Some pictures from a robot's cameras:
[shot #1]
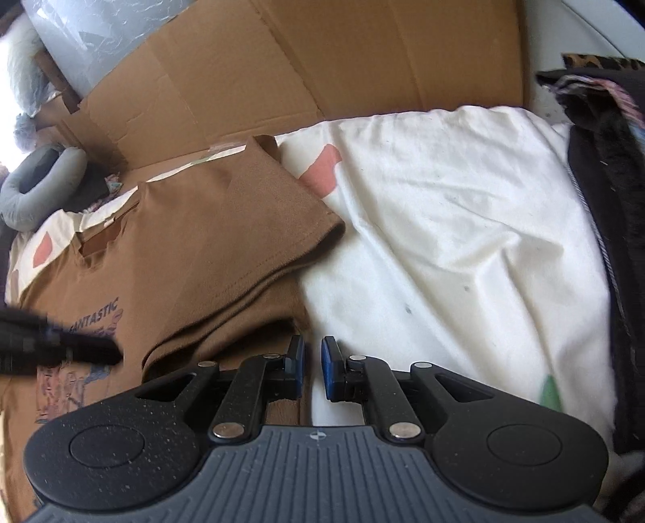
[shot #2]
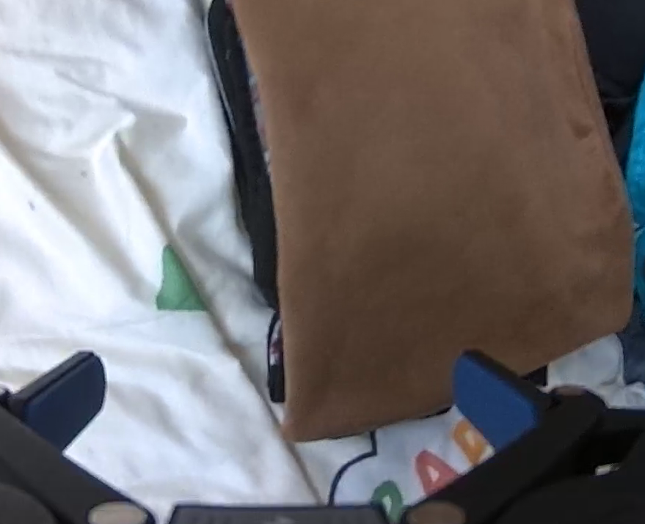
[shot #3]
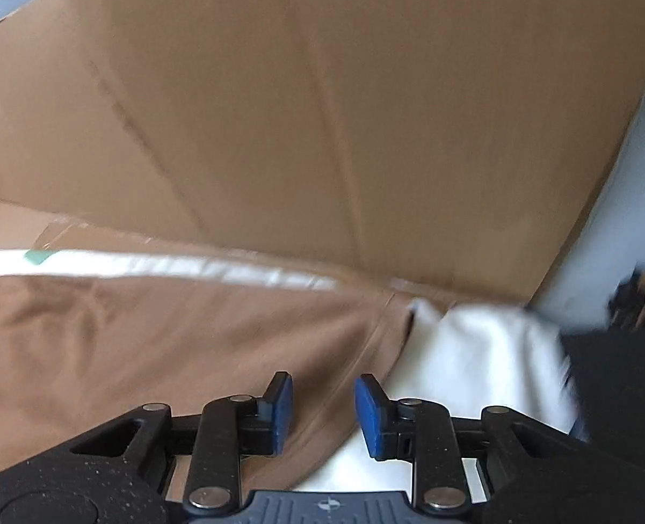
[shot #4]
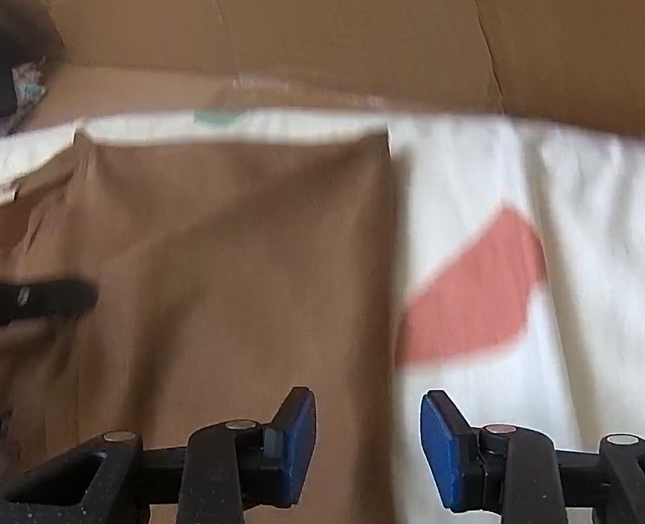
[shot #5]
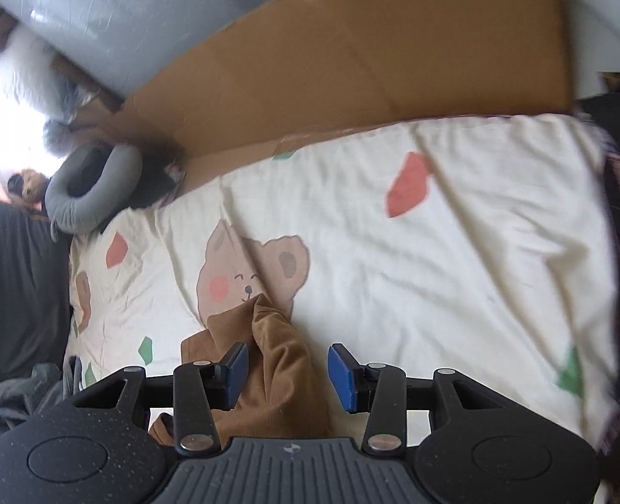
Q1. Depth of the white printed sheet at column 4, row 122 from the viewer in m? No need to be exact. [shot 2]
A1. Roughly 0.24 metres

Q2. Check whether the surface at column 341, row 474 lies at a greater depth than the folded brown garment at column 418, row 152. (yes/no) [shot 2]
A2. Yes

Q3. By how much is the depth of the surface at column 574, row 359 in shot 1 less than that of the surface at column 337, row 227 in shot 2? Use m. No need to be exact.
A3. 0.12 metres

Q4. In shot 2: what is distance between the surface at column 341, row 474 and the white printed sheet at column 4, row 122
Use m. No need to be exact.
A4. Roughly 0.26 metres

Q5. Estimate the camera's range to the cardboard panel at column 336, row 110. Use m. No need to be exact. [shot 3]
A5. Roughly 0.15 metres

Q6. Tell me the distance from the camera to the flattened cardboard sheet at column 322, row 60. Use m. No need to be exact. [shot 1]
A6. Roughly 0.24 metres

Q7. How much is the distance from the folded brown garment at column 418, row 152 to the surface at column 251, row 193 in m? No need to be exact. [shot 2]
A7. Roughly 0.09 metres

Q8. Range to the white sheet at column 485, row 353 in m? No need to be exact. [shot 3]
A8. Roughly 0.18 metres

